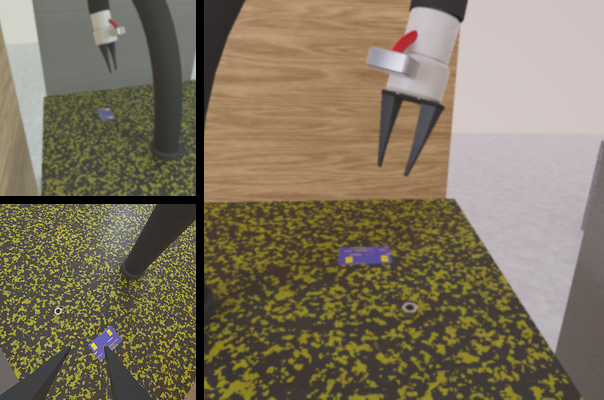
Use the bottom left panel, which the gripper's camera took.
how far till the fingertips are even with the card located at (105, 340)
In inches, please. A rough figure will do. 6 inches more.
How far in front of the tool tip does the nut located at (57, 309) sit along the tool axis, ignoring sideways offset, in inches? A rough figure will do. Close to 6 inches.
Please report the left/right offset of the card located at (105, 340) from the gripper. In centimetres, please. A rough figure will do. Estimate: 4 centimetres to the right.
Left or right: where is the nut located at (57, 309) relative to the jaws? It's left for the nut located at (57, 309).
